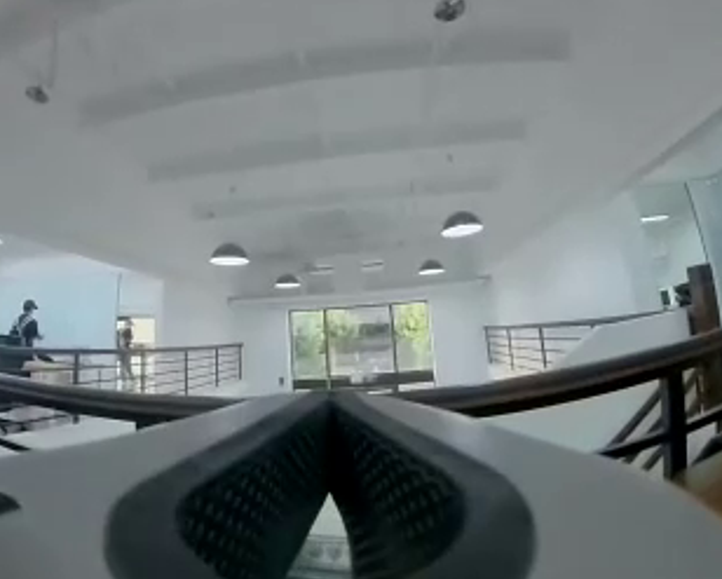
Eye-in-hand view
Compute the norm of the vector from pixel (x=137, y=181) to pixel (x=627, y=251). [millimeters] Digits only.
6273

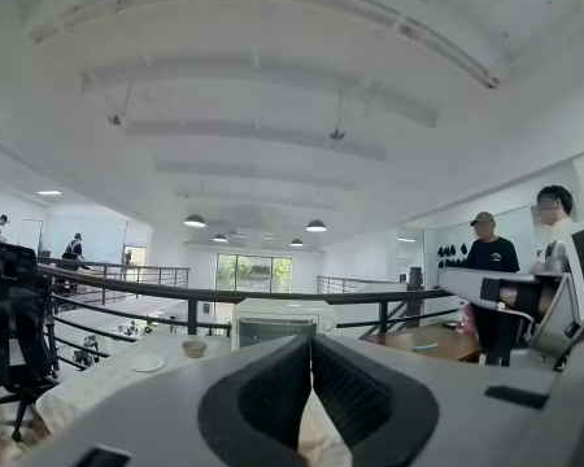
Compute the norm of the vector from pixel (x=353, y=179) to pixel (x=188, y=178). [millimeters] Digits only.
4274

